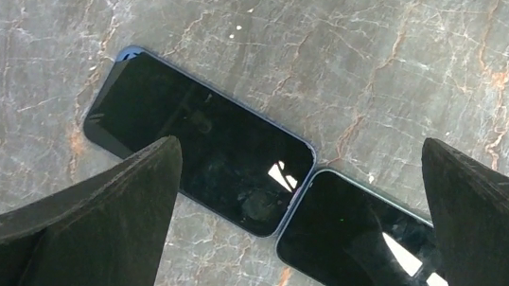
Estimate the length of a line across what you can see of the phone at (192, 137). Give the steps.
True size ≈ 14.6 cm
Edges: (102, 85), (293, 196)
Size in pixels = √((293 - 102)² + (196 - 85)²) = 221 px
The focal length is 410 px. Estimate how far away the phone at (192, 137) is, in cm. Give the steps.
Depth = focal length · true size / size in pixels = 410 · 14.6 / 221 = 27.1 cm
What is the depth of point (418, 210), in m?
0.273
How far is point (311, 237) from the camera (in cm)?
27.0
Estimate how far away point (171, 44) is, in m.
0.271
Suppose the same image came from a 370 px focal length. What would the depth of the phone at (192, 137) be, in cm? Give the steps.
Depth = focal length · true size / size in pixels = 370 · 14.6 / 221 = 24.4 cm
